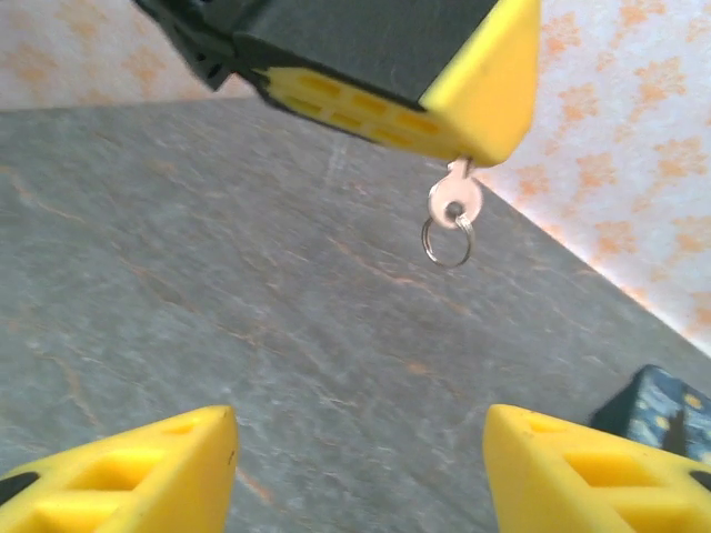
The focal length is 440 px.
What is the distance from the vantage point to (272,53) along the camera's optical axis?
3.20 inches

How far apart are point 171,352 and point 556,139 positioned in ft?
1.862

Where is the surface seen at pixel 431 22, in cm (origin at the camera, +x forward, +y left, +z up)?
(8.1, -1.3, 4.5)

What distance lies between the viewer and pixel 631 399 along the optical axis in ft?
1.102

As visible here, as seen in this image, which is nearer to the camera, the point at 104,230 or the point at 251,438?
the point at 251,438

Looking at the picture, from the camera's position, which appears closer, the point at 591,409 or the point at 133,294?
the point at 133,294

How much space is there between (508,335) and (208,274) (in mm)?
311

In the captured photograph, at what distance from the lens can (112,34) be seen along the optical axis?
1.951 ft

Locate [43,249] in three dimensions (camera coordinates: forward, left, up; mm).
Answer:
(393, 289, 12)

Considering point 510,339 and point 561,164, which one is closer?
point 510,339

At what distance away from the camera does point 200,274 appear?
41.5 centimetres

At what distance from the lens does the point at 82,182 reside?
18.56 inches

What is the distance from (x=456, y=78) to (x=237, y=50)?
0.143ft

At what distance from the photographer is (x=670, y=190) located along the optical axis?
527 mm

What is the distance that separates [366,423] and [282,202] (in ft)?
0.957

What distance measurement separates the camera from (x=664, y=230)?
1.777 feet

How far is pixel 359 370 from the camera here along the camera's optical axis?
380 mm

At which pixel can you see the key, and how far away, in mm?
[454, 204], 116 mm
